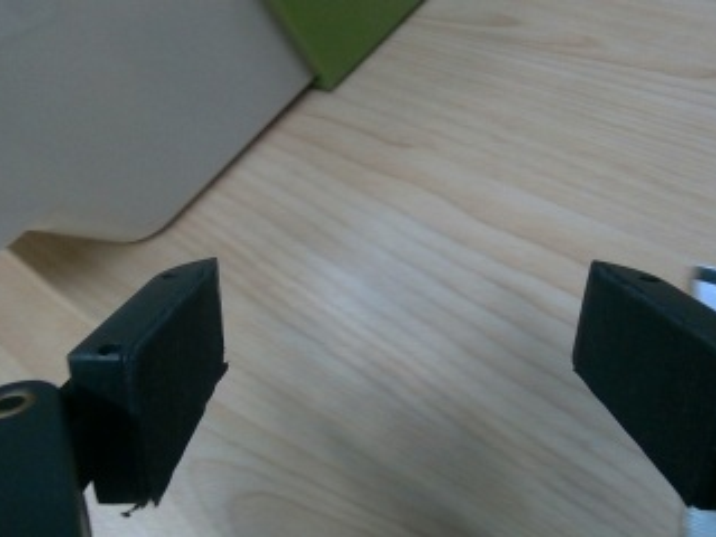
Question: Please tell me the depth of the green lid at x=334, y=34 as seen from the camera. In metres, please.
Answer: 0.190 metres

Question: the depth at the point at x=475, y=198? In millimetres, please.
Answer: 169 millimetres

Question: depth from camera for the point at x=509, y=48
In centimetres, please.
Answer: 21.5 centimetres

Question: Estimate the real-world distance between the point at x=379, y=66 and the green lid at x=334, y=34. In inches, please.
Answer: 1.2 inches

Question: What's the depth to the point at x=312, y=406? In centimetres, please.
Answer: 13.4 centimetres

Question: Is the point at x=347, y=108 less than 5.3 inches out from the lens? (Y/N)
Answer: N

